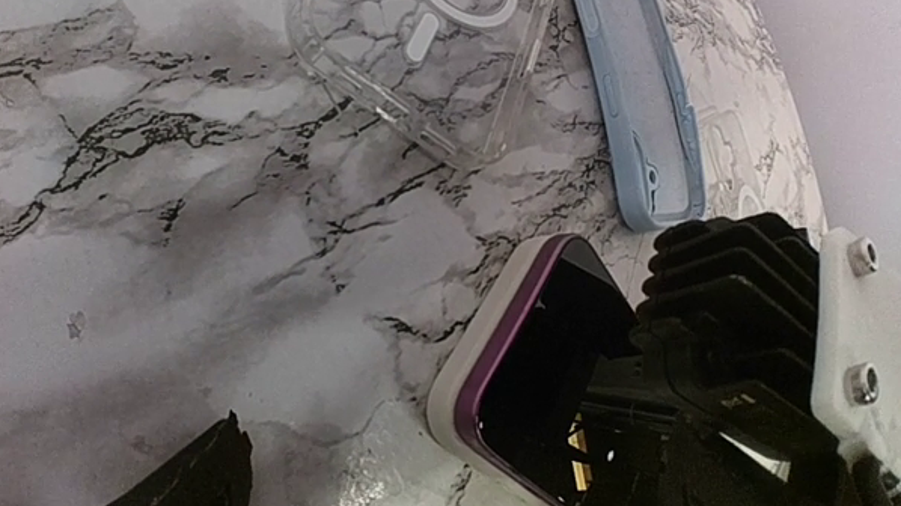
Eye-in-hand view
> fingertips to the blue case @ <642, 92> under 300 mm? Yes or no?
yes
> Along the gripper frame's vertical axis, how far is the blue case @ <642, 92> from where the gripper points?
up: 33 mm
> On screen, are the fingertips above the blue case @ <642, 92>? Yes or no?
no
